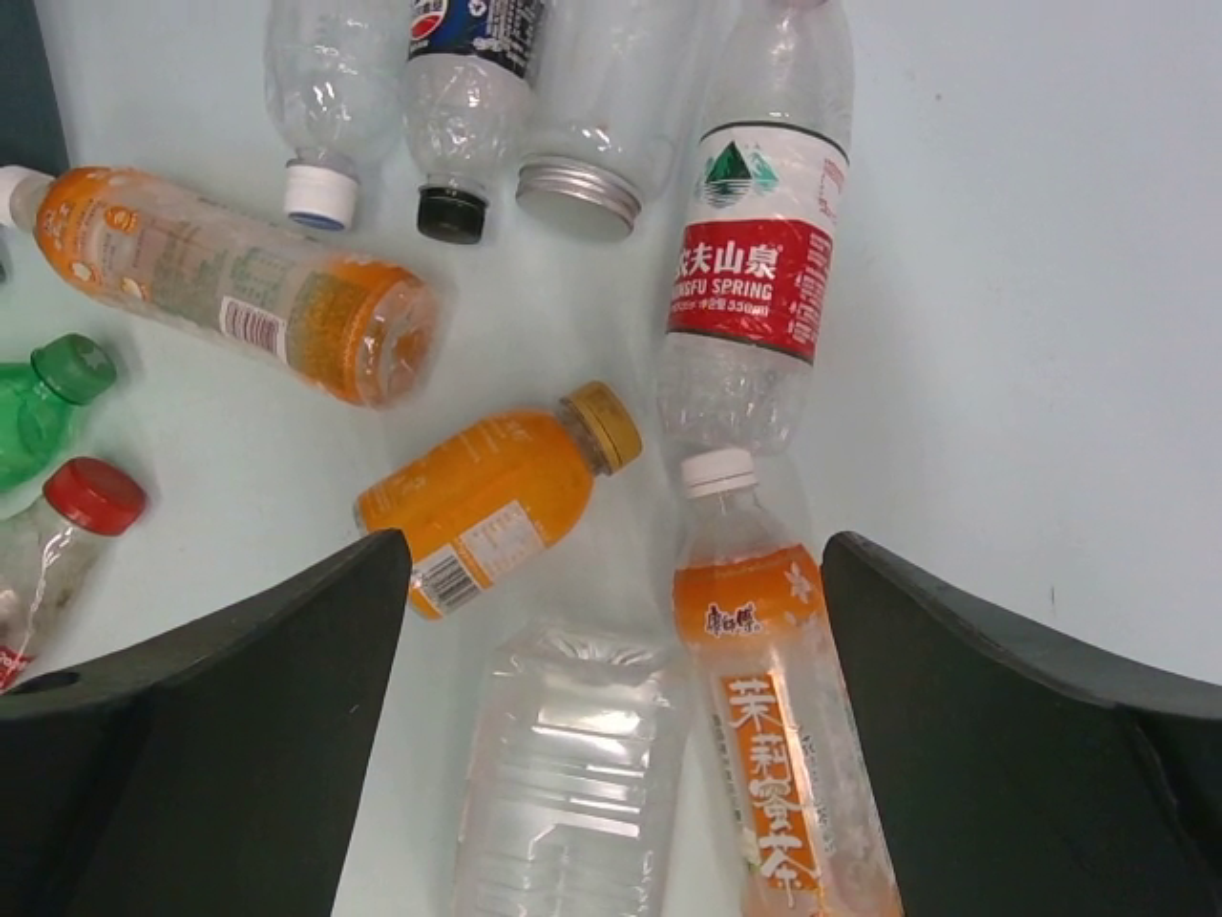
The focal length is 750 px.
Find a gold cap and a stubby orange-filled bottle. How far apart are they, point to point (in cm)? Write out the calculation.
Gold cap: at (604, 415), depth ≈ 31.5 cm
Stubby orange-filled bottle: at (503, 488), depth ≈ 29.4 cm
Offset across the image ≈ 4.9 cm
Depth offset = 31.5 - 29.4 = 2.1 cm
Total distance = sqrt(offset across the image^2 + depth offset^2) = sqrt(4.9^2 + 2.1^2) = 5.3 cm
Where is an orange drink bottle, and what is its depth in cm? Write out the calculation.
Position in the image: (128, 237)
Edge pixels: (190, 327), (232, 212)
Apparent size = sqrt((232 - 190)^2 + (327 - 212)^2) = 122 px
True size ≈ 5.4 cm
Distance from the camera = focal length * true size / apparent size = 750 * 5.4 / 122 = 33.2 cm
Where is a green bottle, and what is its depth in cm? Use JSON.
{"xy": [44, 392], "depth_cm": 35.1}
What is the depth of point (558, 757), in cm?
27.3
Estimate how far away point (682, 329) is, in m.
0.300
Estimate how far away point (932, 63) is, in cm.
34.4
